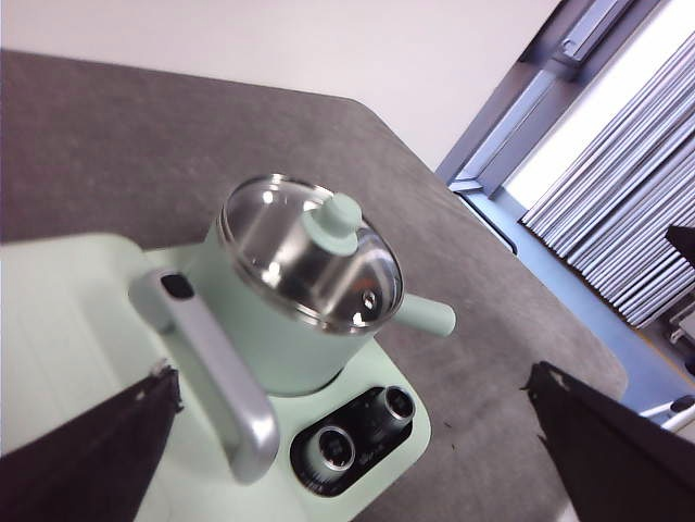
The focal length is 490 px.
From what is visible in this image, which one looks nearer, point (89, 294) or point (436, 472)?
point (89, 294)

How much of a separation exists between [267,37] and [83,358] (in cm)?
69.0

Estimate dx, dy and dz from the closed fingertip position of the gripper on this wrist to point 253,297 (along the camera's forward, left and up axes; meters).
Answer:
(0.201, 0.068, 0.006)

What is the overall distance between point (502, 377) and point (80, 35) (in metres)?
0.699

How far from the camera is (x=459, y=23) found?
3.844 ft

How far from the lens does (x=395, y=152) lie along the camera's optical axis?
1023mm

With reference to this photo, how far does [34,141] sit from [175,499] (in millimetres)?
420

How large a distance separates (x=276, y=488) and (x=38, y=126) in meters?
0.463

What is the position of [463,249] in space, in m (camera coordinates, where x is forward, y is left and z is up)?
(0.872, -0.190, 0.021)

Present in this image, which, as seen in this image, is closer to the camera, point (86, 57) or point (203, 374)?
point (203, 374)

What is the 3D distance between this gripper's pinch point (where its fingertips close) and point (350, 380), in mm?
314

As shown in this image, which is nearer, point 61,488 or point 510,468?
point 61,488

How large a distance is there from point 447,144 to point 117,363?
1500 mm

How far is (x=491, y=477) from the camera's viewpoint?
20.46 inches

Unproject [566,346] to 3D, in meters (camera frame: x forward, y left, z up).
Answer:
(0.821, -0.349, -0.141)

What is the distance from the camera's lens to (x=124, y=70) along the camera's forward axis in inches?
26.96

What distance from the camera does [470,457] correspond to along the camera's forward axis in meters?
0.525

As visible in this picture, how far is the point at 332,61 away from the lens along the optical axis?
38.51 inches

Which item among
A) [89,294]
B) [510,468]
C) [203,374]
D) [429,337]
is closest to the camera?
[203,374]

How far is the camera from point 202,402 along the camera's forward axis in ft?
0.972

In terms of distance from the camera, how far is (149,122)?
2.073ft

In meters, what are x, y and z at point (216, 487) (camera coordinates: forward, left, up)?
(0.273, 0.076, -0.124)

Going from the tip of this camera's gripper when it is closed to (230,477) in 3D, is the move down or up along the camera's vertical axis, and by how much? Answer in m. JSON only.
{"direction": "down", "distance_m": 0.092}

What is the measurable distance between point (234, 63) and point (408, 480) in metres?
0.690

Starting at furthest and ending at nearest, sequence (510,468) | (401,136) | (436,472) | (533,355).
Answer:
(401,136), (533,355), (510,468), (436,472)

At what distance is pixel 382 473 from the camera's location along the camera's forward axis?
0.378 m

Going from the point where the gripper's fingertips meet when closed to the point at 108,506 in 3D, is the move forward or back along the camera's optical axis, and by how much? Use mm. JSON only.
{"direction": "back", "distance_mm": 29}
